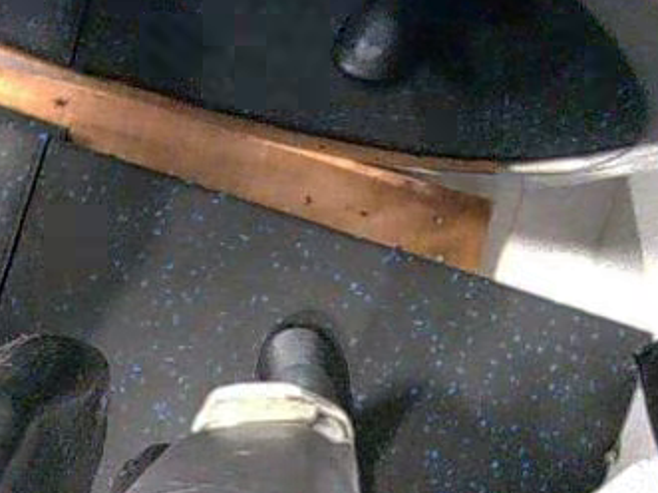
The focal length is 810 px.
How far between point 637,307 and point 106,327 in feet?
1.439

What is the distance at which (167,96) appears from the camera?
0.600 metres

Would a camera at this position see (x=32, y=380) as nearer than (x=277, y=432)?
Yes

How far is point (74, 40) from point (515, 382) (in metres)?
0.411

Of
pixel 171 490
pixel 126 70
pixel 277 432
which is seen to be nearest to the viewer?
pixel 171 490

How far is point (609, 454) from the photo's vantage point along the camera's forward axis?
615 millimetres

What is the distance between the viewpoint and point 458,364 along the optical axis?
0.613 meters

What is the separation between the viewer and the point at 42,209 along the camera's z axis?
0.601 m

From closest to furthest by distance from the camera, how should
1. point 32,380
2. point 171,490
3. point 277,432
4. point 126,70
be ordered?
point 32,380 → point 171,490 → point 277,432 → point 126,70

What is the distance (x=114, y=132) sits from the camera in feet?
2.154

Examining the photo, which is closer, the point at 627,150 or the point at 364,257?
the point at 627,150

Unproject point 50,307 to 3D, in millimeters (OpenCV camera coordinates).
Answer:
(-213, 46, 601)

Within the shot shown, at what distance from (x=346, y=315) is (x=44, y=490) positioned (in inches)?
21.31

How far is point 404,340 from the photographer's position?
61.2 centimetres

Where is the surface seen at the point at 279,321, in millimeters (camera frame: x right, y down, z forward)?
(-38, 57, 609)

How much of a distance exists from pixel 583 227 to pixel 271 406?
0.496 m

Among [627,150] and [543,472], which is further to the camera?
[543,472]

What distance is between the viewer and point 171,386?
60.7 centimetres

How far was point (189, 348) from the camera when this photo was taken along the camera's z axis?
1.996 feet

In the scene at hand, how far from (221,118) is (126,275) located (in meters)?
0.139

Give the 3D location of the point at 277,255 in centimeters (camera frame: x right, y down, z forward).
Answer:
(-4.0, 0.7, 61.0)

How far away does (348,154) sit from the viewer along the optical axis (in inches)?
22.55
